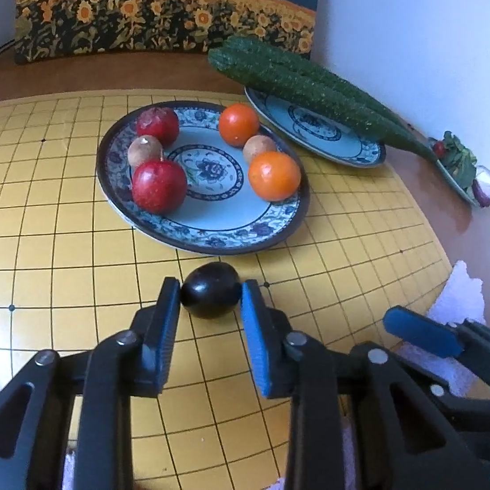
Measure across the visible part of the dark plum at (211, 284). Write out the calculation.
Real size ≈ 2.6 cm
Edges: (211, 262), (211, 318)
Apparent size = 318 - 262 = 56 px
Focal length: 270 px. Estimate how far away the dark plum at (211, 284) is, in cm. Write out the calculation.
Distance from the camera = focal length * real size / apparent size = 270 * 2.6 / 56 = 12.5 cm
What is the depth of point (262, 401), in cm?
10.9
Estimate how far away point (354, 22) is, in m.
0.377
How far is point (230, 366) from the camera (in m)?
0.118
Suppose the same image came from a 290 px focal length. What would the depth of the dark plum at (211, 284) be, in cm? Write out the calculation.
Distance from the camera = focal length * real size / apparent size = 290 * 2.6 / 56 = 13.5 cm
